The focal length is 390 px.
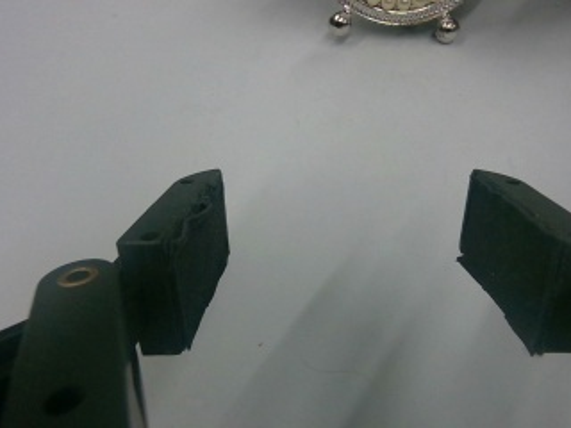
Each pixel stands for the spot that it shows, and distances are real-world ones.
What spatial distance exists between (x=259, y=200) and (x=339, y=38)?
11.5cm

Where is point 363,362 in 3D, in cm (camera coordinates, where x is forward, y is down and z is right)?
(11.9, 4.7, 2.4)

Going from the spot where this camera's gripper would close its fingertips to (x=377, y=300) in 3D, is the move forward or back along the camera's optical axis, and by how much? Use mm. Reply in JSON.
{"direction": "forward", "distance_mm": 23}

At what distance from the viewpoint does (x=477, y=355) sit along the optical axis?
4.54 inches

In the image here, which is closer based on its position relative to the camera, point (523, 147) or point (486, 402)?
point (486, 402)

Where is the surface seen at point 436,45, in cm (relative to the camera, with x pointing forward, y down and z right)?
(20.1, -9.1, 8.1)

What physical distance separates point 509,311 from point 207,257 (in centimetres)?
6.8

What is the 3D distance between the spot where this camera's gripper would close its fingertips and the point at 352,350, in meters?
0.05

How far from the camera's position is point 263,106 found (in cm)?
19.1

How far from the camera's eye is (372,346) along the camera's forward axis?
0.12 m

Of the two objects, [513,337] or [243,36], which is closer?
[513,337]

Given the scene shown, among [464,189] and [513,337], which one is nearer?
[513,337]

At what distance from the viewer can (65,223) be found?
166 millimetres

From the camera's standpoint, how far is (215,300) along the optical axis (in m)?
0.14

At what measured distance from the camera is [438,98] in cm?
17.9

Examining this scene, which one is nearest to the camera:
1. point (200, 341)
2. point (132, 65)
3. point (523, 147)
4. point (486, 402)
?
point (486, 402)

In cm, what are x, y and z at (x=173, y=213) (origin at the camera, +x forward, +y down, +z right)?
(8.3, 0.0, -2.3)

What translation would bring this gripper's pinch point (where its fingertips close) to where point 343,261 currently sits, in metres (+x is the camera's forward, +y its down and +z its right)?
(0.033, 0.022, 0.006)

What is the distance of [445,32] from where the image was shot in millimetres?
197

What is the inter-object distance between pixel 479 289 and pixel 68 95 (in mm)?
218

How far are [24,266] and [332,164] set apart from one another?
0.13 meters

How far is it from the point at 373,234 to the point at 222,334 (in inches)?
2.53

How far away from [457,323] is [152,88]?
183 millimetres

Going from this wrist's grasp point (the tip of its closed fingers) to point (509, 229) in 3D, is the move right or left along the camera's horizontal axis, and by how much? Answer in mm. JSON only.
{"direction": "right", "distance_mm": 35}

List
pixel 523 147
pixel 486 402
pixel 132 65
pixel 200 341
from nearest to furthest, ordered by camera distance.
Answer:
pixel 486 402
pixel 200 341
pixel 523 147
pixel 132 65

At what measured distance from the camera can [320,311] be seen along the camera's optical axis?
0.13 meters

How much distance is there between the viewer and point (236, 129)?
0.604 feet
